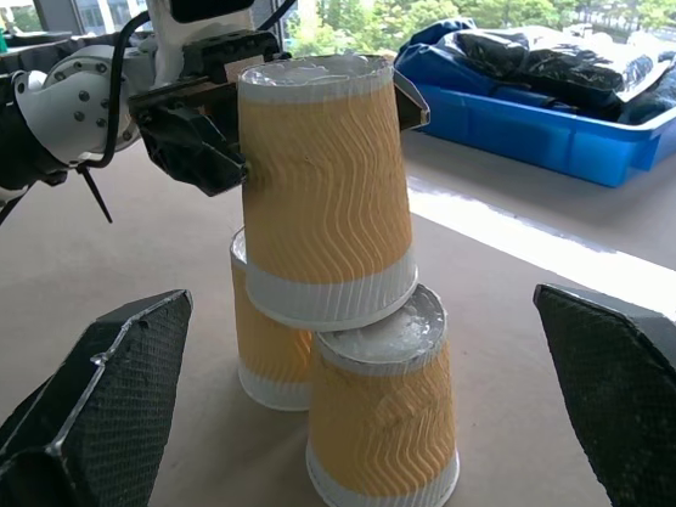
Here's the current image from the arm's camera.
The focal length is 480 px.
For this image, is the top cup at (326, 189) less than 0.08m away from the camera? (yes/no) No.
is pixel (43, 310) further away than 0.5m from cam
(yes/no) No.
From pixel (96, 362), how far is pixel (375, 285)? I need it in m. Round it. 0.12
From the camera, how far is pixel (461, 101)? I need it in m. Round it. 0.53
